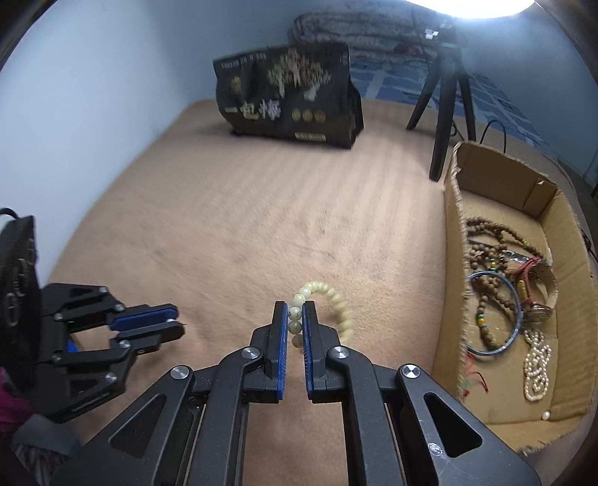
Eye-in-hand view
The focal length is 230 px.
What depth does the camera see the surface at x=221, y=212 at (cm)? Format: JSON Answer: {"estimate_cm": 25.5}
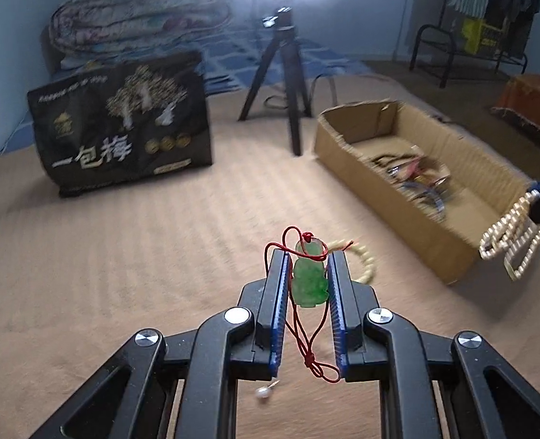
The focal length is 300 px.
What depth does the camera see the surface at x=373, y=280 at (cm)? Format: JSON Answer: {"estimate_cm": 26.2}
